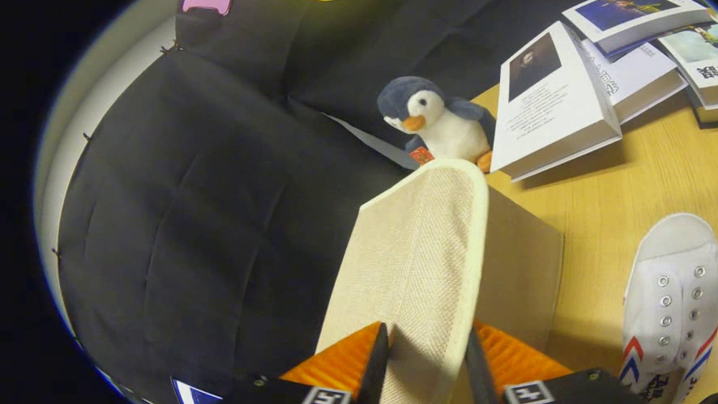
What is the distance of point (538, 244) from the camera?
19.5cm

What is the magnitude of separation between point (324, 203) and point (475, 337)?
3.000ft

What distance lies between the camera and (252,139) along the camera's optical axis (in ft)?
3.12

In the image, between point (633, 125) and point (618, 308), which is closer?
point (618, 308)

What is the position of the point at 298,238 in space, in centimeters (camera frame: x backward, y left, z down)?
(-93.0, 22.0, 14.4)

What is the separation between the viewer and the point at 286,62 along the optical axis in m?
0.83

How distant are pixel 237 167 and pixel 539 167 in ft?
3.07

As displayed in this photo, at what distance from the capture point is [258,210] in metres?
0.90

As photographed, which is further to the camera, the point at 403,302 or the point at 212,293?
the point at 212,293

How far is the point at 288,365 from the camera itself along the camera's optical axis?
0.77 meters

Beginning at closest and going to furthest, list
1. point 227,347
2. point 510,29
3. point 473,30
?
point 510,29
point 473,30
point 227,347

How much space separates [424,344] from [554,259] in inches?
7.30

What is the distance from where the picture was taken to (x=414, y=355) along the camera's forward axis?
11.4cm

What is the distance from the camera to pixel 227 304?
2.528ft

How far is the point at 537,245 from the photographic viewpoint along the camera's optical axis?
19.5 centimetres

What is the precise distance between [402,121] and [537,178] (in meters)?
0.22

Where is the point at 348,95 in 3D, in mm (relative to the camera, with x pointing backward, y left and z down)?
(-900, 56, -439)
